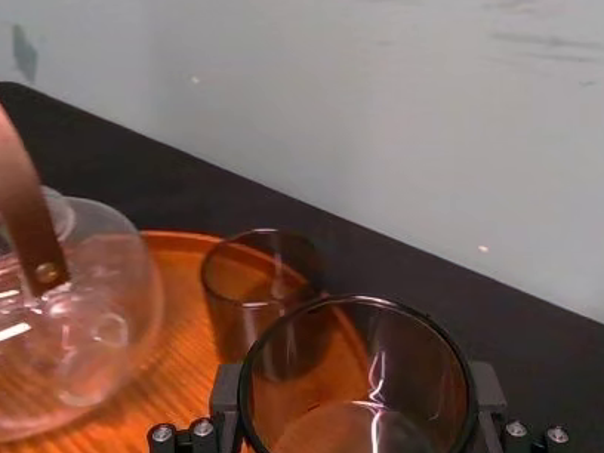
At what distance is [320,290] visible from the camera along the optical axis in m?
0.324

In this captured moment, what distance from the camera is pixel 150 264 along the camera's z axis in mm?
338

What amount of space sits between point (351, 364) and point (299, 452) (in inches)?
1.29

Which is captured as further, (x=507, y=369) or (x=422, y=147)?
(x=422, y=147)

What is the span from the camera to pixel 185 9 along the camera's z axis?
1.682ft

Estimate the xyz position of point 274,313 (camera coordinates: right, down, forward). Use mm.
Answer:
(-14, 44, 303)

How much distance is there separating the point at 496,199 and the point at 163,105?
0.367 m

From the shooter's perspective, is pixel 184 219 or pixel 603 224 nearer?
pixel 603 224

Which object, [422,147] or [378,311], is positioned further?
[422,147]

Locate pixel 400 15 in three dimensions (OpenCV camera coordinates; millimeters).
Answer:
(64, -137, 370)

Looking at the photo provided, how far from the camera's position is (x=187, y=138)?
0.602m

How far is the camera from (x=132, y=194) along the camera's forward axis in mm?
533

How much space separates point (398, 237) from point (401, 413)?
27.2 cm

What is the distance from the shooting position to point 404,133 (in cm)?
41.2

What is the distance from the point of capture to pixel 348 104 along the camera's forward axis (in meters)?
0.436

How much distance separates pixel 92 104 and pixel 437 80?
18.72 inches

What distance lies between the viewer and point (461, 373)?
0.171 m
